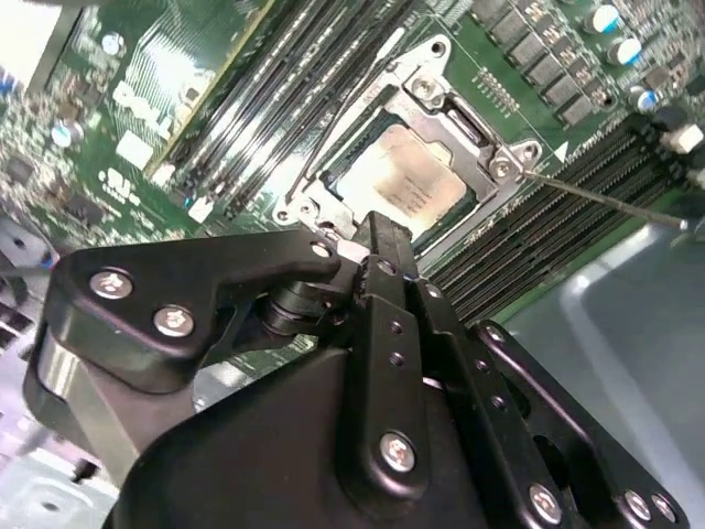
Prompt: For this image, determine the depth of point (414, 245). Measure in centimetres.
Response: 19.8 centimeters

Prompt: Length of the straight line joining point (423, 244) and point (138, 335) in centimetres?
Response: 14.8 centimeters

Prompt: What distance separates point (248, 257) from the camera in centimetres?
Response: 9.9 centimeters

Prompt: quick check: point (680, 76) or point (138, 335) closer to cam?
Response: point (138, 335)

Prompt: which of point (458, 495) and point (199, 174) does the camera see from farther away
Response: point (199, 174)

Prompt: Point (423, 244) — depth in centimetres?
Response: 19.8 centimeters

